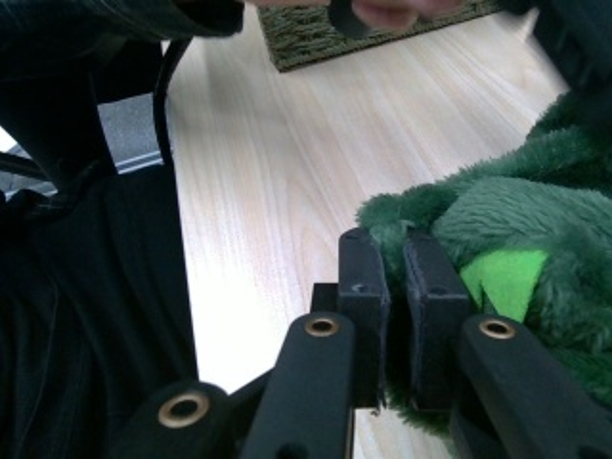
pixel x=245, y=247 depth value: 9.2 in
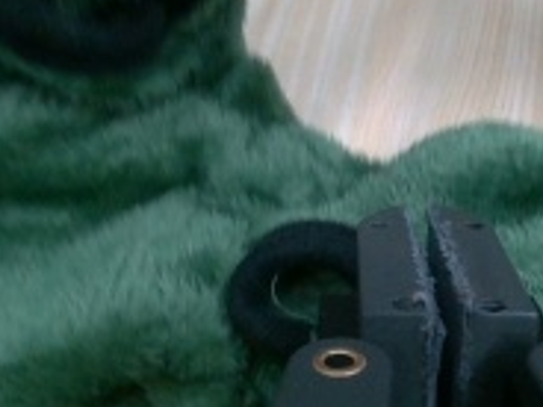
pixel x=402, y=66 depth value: 8.1 in
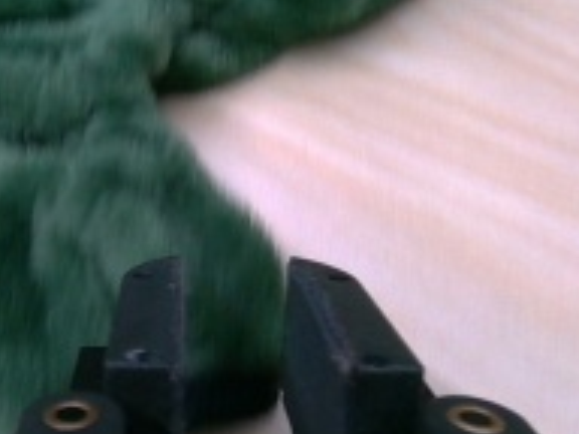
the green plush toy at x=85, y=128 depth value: 5.9 in
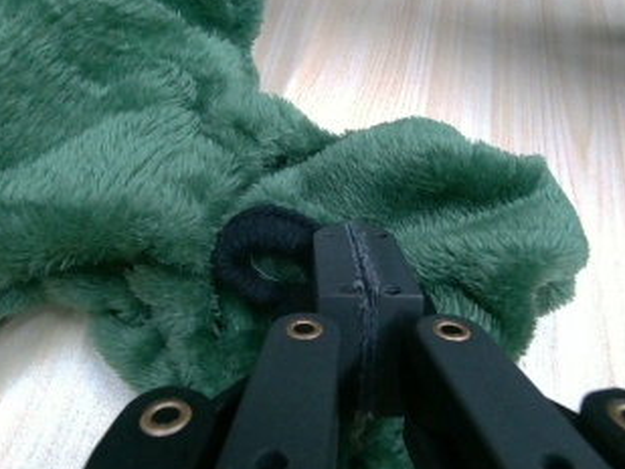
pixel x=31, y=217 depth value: 3.7 in
